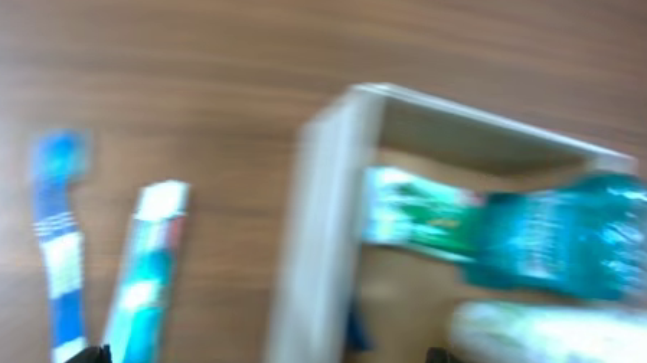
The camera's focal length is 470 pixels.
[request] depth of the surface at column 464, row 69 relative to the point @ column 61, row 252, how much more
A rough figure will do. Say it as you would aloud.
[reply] fourteen centimetres
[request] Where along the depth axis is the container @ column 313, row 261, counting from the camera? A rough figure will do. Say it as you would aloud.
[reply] twenty-seven centimetres
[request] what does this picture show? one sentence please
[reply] a blurry view of a wooden surface with an open white box holding a few green, teal and white items, plus two slim blue and teal items lying outside it.
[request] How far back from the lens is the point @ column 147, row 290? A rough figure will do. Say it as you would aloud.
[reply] thirty centimetres
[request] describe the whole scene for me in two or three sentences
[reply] an open white box sits on a brown wood-grain surface, with a green and white package, a shiny teal item and a pale item inside. to the left of the box are two long, narrow items, one blue and white and the other teal and white. the photo is quite blurry, and dark gripper tips show at the bottom edge.
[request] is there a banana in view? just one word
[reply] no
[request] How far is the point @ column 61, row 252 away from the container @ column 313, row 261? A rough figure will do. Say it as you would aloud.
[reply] seventeen centimetres
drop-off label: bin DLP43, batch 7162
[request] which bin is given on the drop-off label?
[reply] the label gives bin DLP43.
